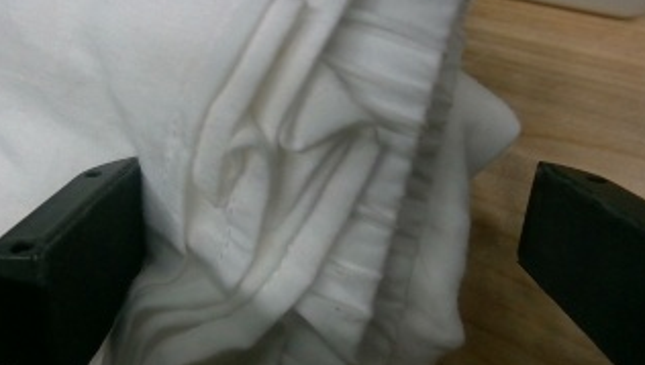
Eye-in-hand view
Query: How far into the scene is pixel column 3, row 96, counting from the camera?
Result: about 9.3 cm
Query: If you measured straight from pixel column 225, row 233 to pixel column 74, row 172 with a ruler, what would you get?
Result: about 4.2 cm
Query: I'd like the distance from the camera to pixel column 590, row 135.
Result: about 11.2 cm
Query: I'd like the distance from the camera to pixel column 333, row 7.
Result: about 6.9 cm
Query: Check whether pixel column 450, row 219 lies at a greater depth than pixel column 509, row 5.
Result: no
Query: How far off is pixel column 74, row 172 from whoever took this picture?
Result: about 8.7 cm
Query: What distance is pixel column 225, row 233 from the camera at?
Result: about 6.8 cm
